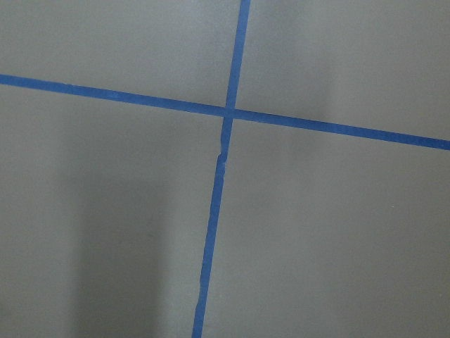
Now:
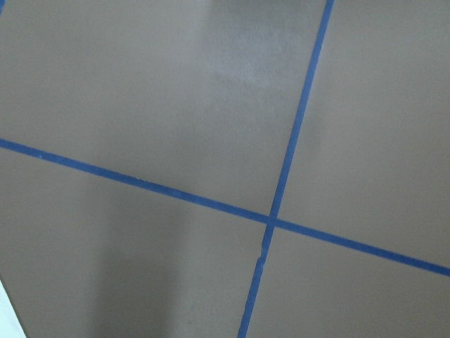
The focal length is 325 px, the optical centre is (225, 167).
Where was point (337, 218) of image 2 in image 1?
[305, 99]
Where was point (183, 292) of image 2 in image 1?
[139, 204]
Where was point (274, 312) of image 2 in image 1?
[244, 212]
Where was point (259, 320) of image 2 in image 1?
[227, 222]
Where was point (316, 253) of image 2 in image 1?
[285, 141]
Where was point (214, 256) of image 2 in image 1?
[168, 160]
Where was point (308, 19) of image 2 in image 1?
out of view
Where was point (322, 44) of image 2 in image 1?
out of view
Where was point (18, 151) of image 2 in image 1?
out of view
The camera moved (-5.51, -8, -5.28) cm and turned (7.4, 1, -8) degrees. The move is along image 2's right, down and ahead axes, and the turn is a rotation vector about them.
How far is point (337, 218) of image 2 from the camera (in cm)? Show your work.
In image 1: (305, 99)
Lens distortion: small
With the camera's turn undone = (305, 99) rotated by (-7.4, -1, 8) degrees = (303, 153)
Parallax in y = 153 − 218 = -65 px
Pixels from centre = 153 − 167 = -14 px
Depth = (focal length × move down − pixels from centre × move ahead) ÷ parallax = (325 × (-8) − (-14) × (-5.28)) ÷ (-65) = (-2600 − 73.92) ÷ (-65) = -2673.92 ÷ (-65) = 41.1 cm
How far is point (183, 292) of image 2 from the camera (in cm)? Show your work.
In image 1: (139, 204)
Lens distortion: small
With the camera's turn undone = (139, 204) rotated by (-7.4, -1, 8) degrees = (124, 234)
Parallax in x = 124 − 183 = -59 px
Pixels from centre = 124 − 225 = -101 px
Depth = (focal length × move right − pixels from centre × move ahead) ÷ parallax = (325 × (-5.51) − (-101) × (-5.28)) ÷ (-59) = (-1790.75 − 533.28) ÷ (-59) = -2324.03 ÷ (-59) = 39.4 cm
